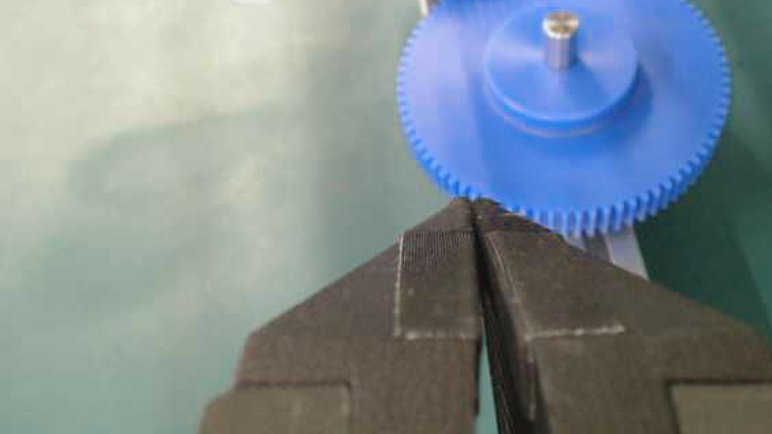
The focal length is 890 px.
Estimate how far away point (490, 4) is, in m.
0.35
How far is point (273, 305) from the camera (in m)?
0.35
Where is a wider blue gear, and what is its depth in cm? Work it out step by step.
Position in the image: (585, 148)
Edge pixels: (411, 38), (718, 140)
Size in pixels = √((718 - 411)² + (140 - 38)²) = 324 px
Actual size ≈ 12.2 cm
Depth = focal length · actual size / size in pixels = 890 · 12.2 / 324 = 33.5 cm
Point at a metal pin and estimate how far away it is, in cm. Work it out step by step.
Position in the image: (561, 25)
Edge pixels: (561, 11), (561, 69)
Size in pixels = 69 - 11 = 58 px
Actual size ≈ 2.0 cm
Depth = focal length · actual size / size in pixels = 890 · 2.0 / 58 = 30.7 cm
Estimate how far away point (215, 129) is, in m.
0.40
